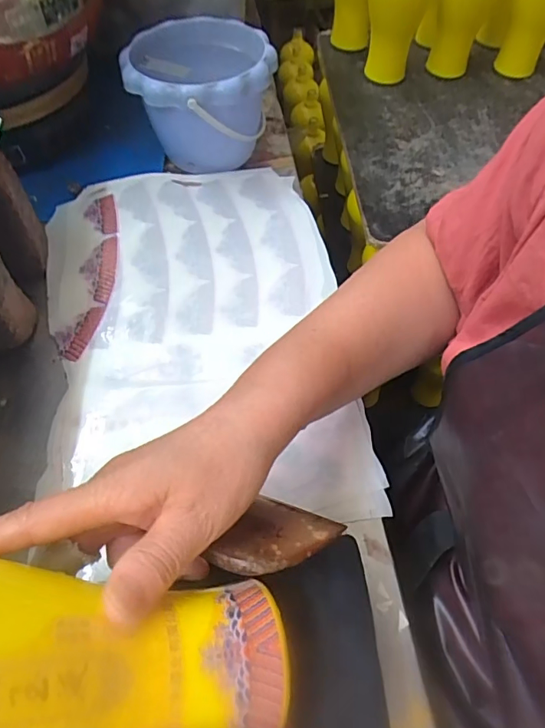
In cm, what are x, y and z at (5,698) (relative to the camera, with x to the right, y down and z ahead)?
(-8.7, 10.9, 15.8)

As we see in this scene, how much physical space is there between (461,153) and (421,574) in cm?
64.6

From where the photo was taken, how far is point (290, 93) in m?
1.643

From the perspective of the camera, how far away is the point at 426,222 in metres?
0.354

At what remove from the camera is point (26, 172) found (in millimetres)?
549

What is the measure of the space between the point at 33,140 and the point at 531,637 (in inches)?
23.85

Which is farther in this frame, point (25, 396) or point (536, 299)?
point (25, 396)

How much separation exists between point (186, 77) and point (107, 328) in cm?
31.9

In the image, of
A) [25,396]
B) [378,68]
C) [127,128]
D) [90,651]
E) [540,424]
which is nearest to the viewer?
[90,651]

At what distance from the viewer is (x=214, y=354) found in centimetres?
42.3

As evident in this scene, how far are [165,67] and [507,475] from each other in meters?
0.550

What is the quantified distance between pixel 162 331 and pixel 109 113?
356 mm

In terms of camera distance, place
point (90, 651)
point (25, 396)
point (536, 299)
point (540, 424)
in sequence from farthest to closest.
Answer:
1. point (25, 396)
2. point (536, 299)
3. point (540, 424)
4. point (90, 651)

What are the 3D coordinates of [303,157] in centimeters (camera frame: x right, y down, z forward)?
(8.0, -53.6, 126.5)

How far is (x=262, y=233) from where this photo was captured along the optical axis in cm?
52.0

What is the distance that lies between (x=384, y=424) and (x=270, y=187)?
0.303 metres

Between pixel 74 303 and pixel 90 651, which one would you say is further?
pixel 74 303

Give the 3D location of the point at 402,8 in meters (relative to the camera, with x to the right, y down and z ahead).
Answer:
(0.213, -0.580, 0.794)

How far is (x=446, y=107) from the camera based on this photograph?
0.829 m

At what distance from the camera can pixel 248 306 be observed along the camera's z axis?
0.459 m

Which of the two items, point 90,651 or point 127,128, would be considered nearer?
point 90,651

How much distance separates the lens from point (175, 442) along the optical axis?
0.774 ft

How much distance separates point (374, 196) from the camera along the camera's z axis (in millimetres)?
672
